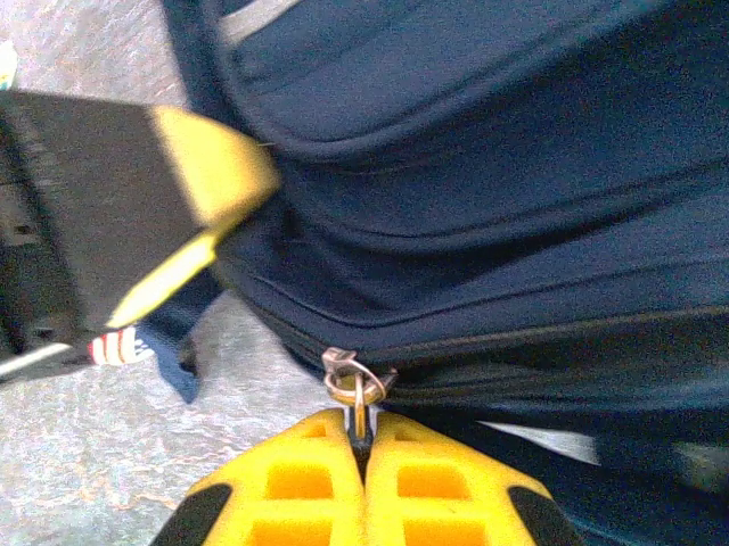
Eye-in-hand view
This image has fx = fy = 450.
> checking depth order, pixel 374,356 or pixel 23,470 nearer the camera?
pixel 374,356
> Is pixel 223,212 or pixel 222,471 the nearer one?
pixel 222,471
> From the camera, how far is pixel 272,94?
134 mm
